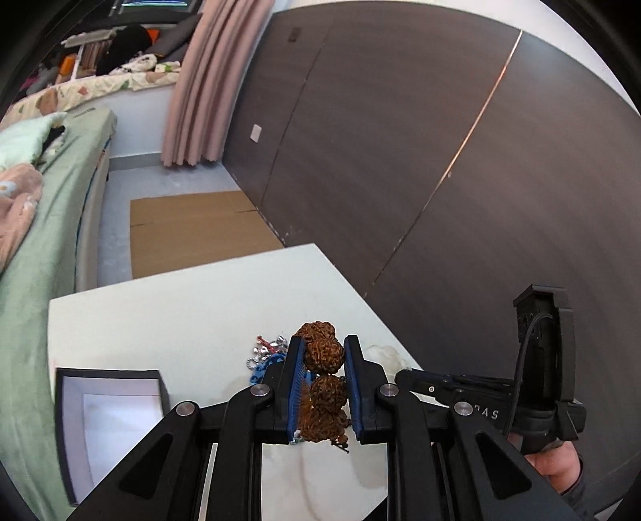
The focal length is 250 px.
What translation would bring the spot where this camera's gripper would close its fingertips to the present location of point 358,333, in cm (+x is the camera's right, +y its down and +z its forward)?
(5.0, 4.1, 20.2)

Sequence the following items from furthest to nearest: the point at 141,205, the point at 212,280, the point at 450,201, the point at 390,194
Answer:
the point at 141,205
the point at 390,194
the point at 450,201
the point at 212,280

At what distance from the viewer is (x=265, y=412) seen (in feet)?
0.235

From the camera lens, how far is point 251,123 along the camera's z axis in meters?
1.162

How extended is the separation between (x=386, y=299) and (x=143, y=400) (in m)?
0.717

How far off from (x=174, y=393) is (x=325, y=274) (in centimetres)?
27.8

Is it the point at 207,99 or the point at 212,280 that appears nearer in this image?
the point at 212,280

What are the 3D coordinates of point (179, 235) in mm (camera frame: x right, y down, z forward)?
(-617, -184, 929)

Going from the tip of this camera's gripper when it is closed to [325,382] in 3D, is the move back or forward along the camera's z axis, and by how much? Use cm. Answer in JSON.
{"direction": "back", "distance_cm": 2.2}

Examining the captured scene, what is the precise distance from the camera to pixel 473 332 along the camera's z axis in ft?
1.861

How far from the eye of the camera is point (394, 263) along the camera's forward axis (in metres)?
0.726

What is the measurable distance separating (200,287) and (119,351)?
0.134 m

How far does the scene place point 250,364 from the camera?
247 mm

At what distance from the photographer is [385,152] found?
0.661 metres

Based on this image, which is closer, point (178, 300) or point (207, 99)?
point (178, 300)

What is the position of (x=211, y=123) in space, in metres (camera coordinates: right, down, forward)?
(-0.694, -0.969, 1.211)

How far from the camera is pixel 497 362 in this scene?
0.517 metres

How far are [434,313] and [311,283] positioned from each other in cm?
45.2

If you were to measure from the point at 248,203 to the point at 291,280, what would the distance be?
1.093 meters

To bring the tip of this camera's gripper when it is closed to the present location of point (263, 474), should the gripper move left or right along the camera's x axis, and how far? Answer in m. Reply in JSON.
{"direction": "left", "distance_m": 0.053}

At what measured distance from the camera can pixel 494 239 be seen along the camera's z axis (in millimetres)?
489

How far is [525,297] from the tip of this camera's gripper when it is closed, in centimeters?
19.1

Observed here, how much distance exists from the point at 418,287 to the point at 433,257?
0.102 m

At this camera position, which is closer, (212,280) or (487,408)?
(487,408)

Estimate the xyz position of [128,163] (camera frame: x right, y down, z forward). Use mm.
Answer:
(-1244, -735, 1086)

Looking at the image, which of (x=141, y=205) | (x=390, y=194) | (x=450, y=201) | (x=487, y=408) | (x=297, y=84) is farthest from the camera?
(x=141, y=205)

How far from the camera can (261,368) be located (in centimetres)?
24.6
